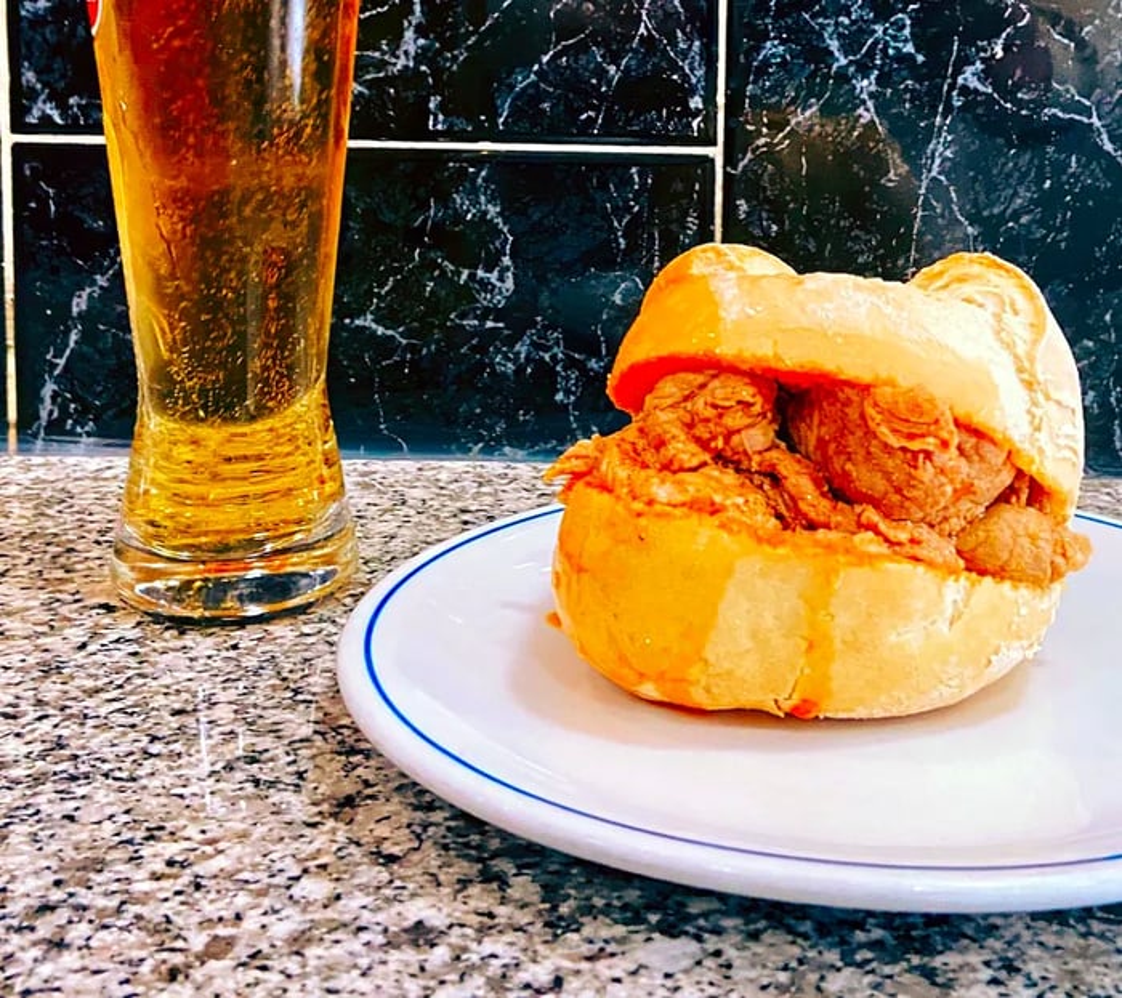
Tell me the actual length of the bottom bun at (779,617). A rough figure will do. It's 0.10 meters long.
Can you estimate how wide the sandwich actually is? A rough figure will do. That'd be about 0.12 meters.
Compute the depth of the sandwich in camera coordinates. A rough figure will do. I'd say 0.44 meters.
